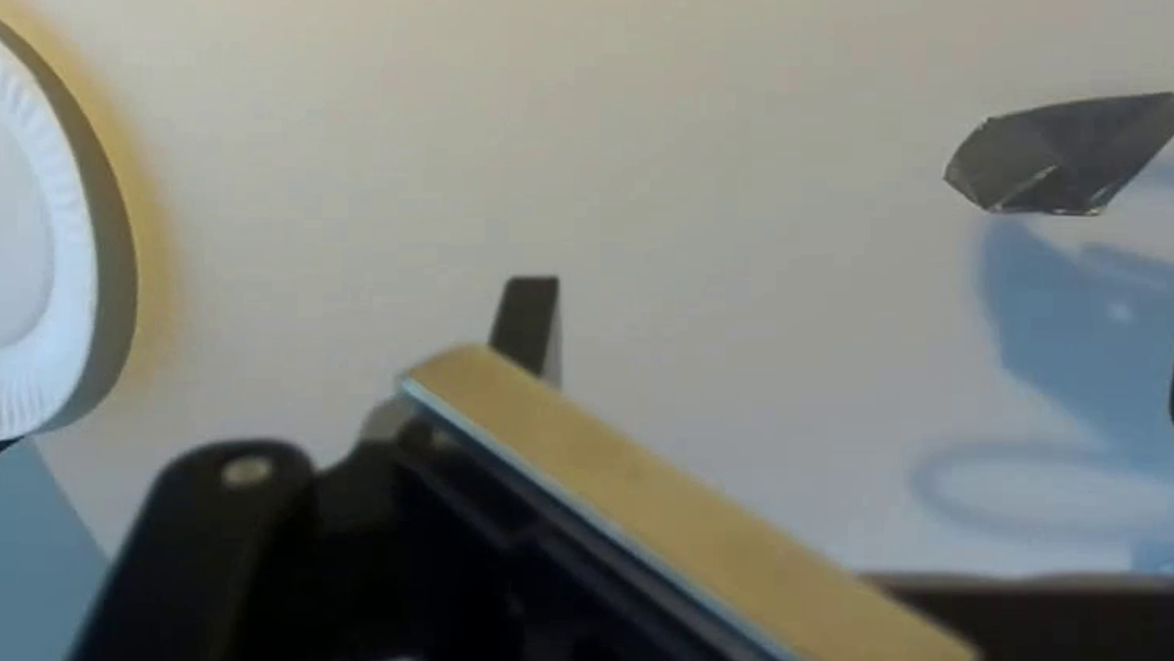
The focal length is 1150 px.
What length does the dark scrap have in centimetres? No need to be exact. Number only. 6
6 centimeters of clearance, enough for the dark scrap? Return a boolean. true
